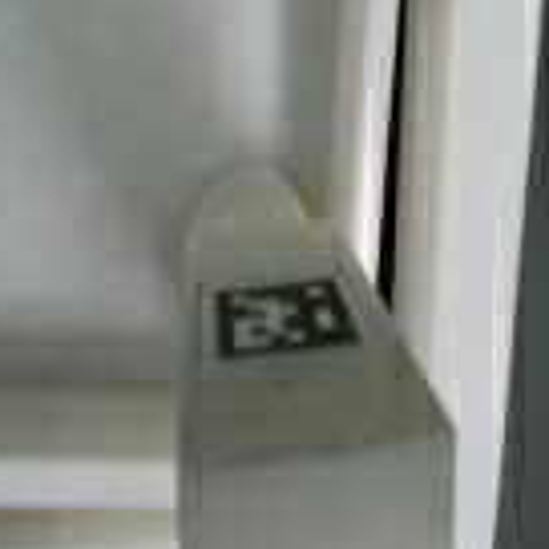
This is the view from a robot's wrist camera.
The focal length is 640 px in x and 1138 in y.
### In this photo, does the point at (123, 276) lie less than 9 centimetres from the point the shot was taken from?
Nope.

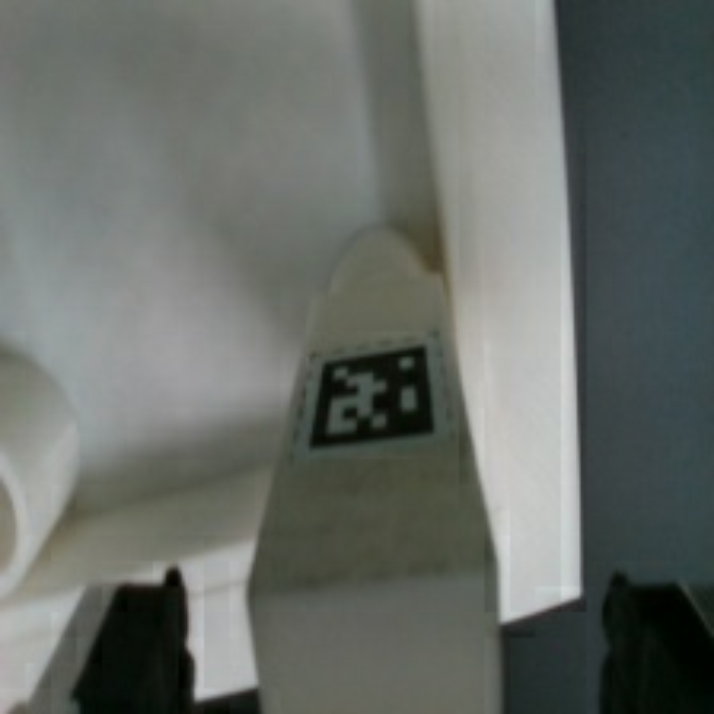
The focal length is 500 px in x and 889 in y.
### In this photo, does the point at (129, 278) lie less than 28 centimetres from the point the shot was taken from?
Yep.

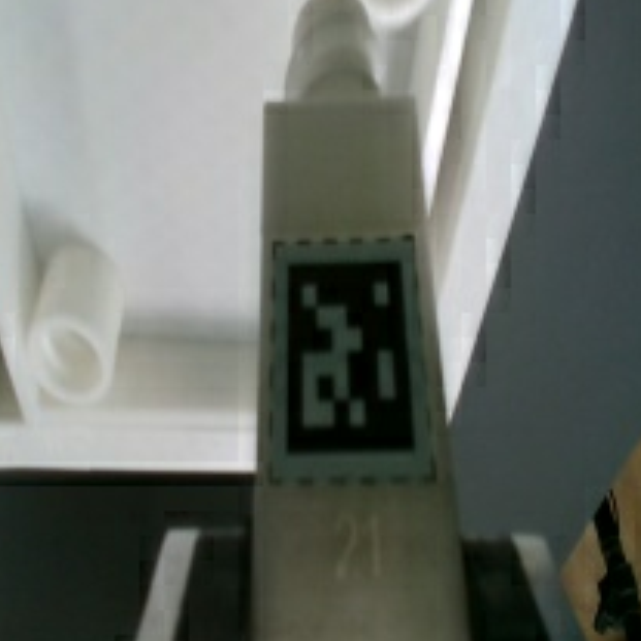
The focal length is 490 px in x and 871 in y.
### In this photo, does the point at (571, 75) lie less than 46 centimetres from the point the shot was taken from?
Yep.

